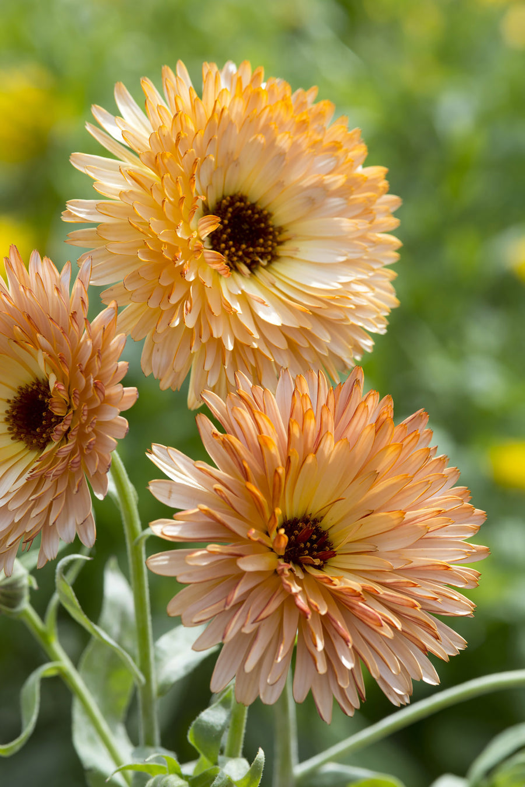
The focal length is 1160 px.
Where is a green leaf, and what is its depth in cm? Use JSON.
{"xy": [84, 619], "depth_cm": 19.7}
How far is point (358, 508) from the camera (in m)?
0.200
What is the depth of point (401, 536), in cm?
19.4
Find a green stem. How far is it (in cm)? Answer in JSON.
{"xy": [139, 602], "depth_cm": 20.7}
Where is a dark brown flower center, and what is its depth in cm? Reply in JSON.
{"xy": [244, 234], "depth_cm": 24.2}
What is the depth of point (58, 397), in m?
0.201
